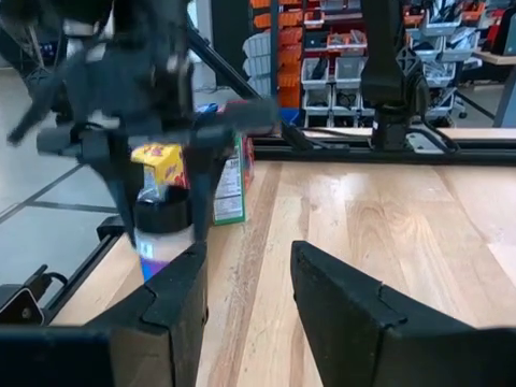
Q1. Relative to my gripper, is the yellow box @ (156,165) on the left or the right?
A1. left

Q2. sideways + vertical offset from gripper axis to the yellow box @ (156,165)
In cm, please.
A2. 6.6 to the left, then 3.4 down

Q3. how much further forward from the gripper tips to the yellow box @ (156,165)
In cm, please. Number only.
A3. 22.4

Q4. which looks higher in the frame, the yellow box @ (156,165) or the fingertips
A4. the yellow box @ (156,165)

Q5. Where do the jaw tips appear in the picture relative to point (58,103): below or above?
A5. below

